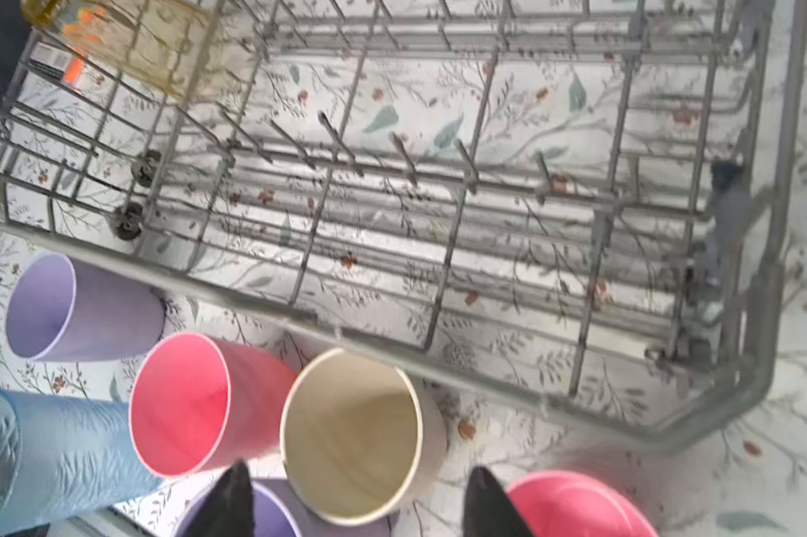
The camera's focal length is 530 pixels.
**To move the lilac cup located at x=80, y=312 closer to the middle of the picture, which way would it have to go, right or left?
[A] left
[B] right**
B

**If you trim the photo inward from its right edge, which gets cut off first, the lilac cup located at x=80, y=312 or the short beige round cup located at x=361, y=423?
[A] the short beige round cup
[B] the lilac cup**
A

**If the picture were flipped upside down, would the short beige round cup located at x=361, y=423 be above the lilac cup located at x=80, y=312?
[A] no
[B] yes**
B

